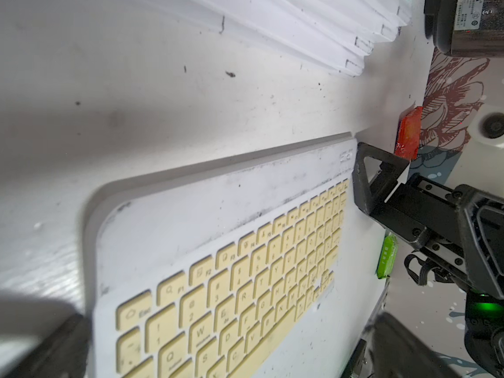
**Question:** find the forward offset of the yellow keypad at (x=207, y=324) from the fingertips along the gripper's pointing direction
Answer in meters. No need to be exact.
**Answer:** About 0.03 m along the axis.

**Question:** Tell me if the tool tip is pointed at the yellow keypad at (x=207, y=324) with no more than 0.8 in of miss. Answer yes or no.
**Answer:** no

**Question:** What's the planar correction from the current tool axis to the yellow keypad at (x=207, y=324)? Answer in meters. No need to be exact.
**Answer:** It's 0.01 m to the left and 0.04 m down.

